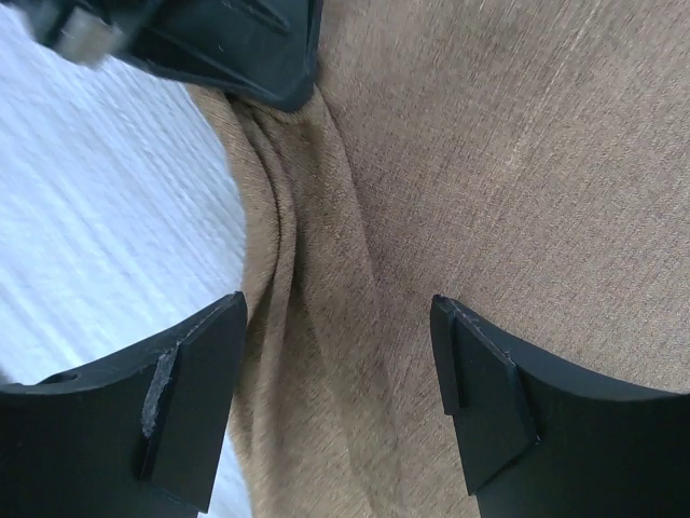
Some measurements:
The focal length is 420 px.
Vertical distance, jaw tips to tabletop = 4.1cm
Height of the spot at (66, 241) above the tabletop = 0.0cm
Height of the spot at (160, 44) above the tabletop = 7.8cm
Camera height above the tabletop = 18.6cm
